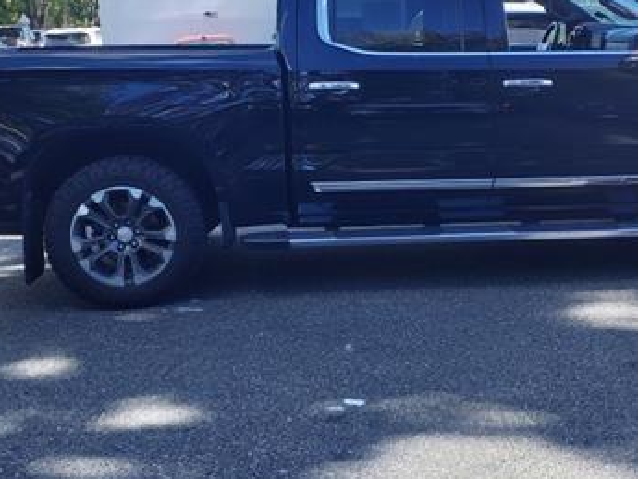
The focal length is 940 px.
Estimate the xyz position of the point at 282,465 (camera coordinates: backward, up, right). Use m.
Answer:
(-3.65, -0.85, -0.13)

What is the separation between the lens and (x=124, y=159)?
560cm

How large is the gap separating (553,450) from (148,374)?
2018 mm

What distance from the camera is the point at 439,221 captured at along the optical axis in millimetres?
5673

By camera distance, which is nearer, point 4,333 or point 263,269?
point 4,333

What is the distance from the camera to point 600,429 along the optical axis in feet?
12.4

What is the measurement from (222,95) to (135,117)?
509 mm

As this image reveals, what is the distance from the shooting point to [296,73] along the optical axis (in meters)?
5.43

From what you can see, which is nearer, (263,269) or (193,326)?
(193,326)

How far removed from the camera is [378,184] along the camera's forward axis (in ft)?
18.2

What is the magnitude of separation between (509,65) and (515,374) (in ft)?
6.41

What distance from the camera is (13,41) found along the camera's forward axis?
128 ft

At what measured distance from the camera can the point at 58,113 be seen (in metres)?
5.47

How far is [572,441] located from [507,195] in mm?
2185

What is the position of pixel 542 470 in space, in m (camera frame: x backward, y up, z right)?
(-3.48, -0.85, 0.82)

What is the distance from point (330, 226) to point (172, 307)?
1.05m

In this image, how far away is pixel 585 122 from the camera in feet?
17.9

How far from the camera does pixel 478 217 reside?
5645 mm

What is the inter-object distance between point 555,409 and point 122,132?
2.97 metres

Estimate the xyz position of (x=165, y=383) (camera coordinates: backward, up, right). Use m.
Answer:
(-4.55, -0.67, -0.71)
